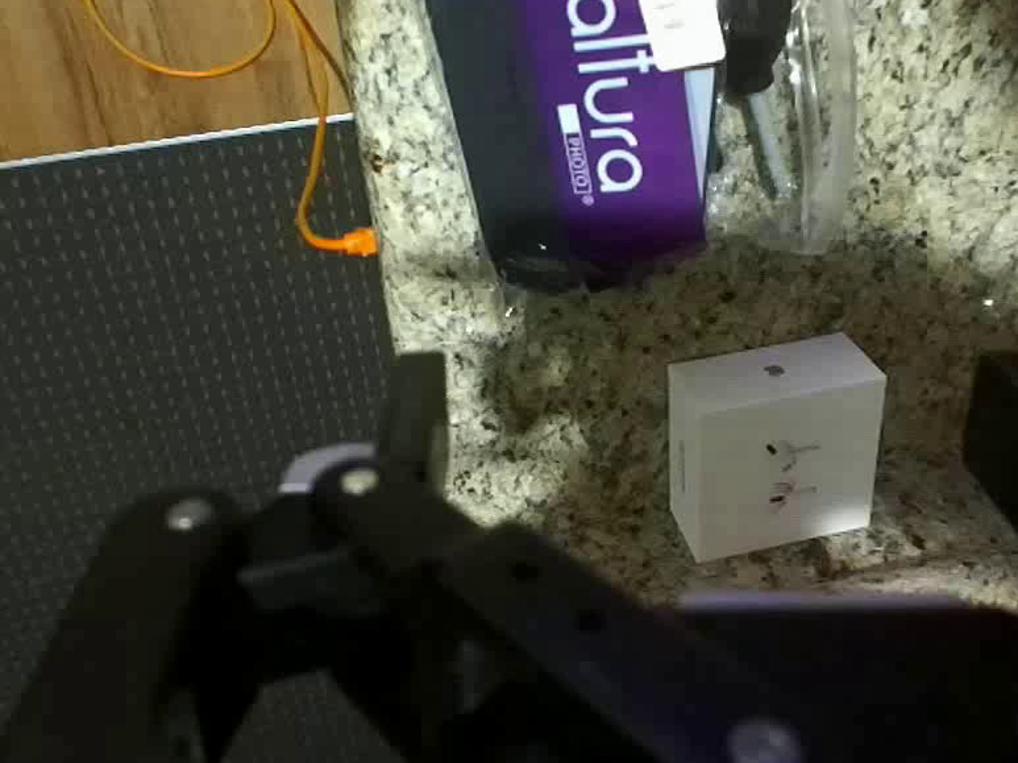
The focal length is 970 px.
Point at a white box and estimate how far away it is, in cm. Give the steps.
Position in the image: (775, 409)
Opposite edges: (671, 465), (881, 426)
Size in pixels = √((881 - 671)² + (465 - 426)²) = 214 px
Physical size ≈ 10.8 cm
Distance = focal length · physical size / size in pixels = 970 · 10.8 / 214 = 49.0 cm
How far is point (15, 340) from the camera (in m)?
1.314
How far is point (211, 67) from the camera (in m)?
1.218
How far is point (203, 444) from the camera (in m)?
1.449
